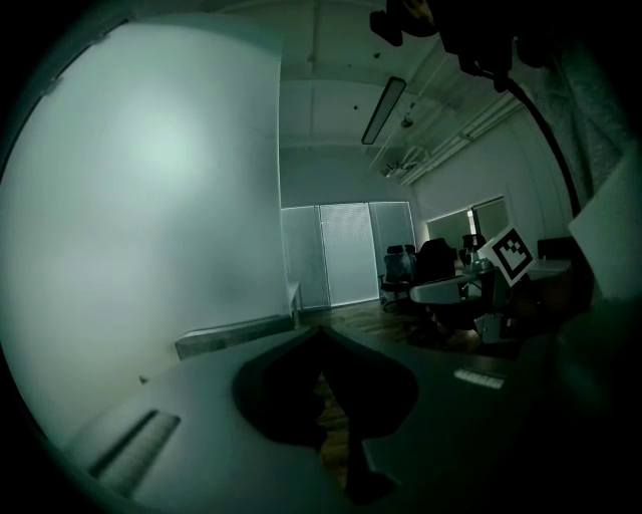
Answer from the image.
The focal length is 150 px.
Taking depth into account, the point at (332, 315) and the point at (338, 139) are 3.73 meters apart.
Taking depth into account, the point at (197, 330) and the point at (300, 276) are 3.08 meters apart.
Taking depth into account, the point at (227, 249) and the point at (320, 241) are 3.11 meters apart.
